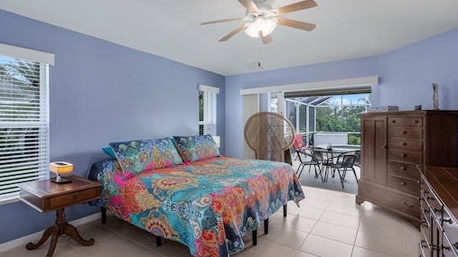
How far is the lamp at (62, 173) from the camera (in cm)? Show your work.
Opposite edges: (49, 169), (73, 169)
Actual size ≈ 25.5 cm
Size in pixels = 73 - 49 = 24 px
Focal length ≈ 240 px
Depth = focal length * actual size / size in pixels = 240 * 25.5 / 24 = 255.0 cm
